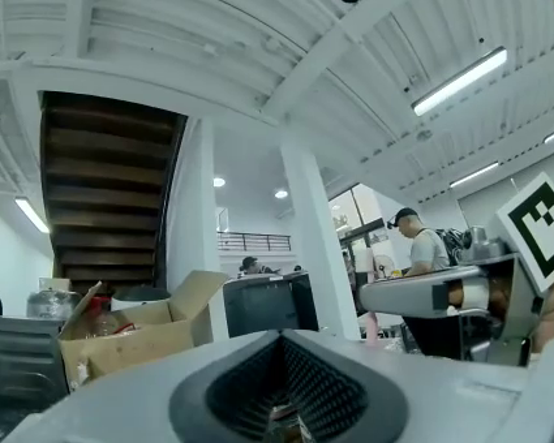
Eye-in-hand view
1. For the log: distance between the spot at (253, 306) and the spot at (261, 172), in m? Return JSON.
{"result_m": 5.057}
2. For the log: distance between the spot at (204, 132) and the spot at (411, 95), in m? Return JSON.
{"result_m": 2.154}
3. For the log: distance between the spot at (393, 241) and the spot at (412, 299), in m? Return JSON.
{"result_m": 6.425}
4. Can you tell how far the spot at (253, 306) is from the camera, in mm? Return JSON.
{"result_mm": 1253}
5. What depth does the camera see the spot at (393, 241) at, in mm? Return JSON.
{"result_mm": 5536}
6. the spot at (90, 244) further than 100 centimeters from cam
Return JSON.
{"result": true}
